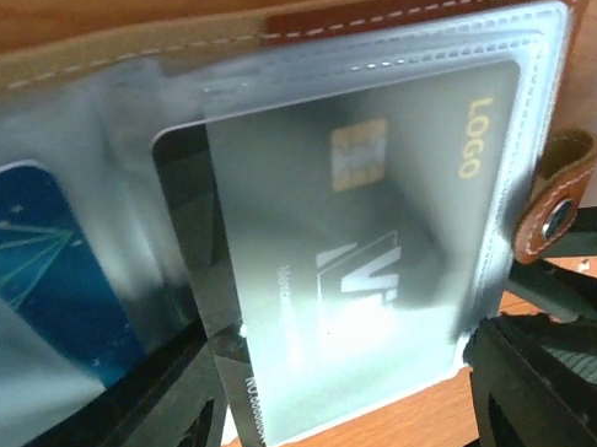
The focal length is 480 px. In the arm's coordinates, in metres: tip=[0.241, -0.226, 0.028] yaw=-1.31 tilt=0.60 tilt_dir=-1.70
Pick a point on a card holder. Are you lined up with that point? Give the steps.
Card holder: pixel (305, 176)
Spot straight below the gripper: (343, 341)
Offset right in the picture ≈ -0.005 m
Offset up in the picture ≈ 0.043 m
Picture right, in the arm's axes = (cos(yaw), sin(yaw)) = (cos(-1.31), sin(-1.31)) = (0.258, -0.966)
Picture up, in the arm's axes = (-sin(yaw), cos(yaw)) = (0.966, 0.258)
Move = offset right * picture right + offset up * picture up = -0.005 * (0.258, -0.966) + 0.043 * (0.966, 0.258) = (0.040, 0.016) m
New position = tip + move = (0.241, -0.226) + (0.040, 0.016) = (0.281, -0.210) m
Distance to move = sqrt(0.040^2 + 0.016^2) = 0.043 m
Lined up (within 0.02 m)? 0.043 >= 0.02, so no
